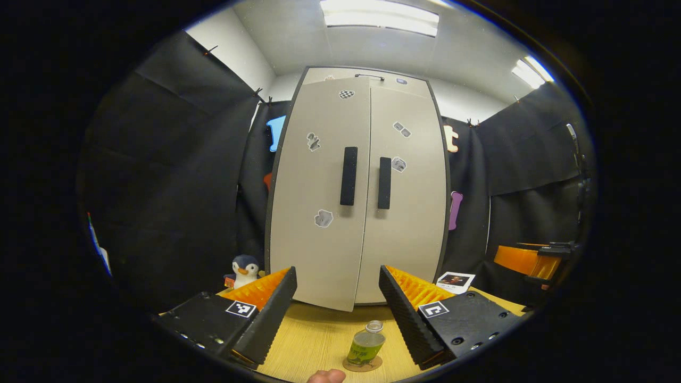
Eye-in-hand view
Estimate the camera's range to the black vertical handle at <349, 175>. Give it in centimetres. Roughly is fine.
Somewhere near 38 cm.
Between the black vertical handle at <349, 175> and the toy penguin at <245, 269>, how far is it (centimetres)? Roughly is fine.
Approximately 52 cm.
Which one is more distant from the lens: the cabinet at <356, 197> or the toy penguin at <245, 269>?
My answer is the toy penguin.
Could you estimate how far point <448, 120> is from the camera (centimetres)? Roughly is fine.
The camera is 102 cm from point <448, 120>.
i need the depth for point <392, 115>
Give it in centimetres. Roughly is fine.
42 cm or so.
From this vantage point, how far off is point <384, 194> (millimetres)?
386 mm or so.
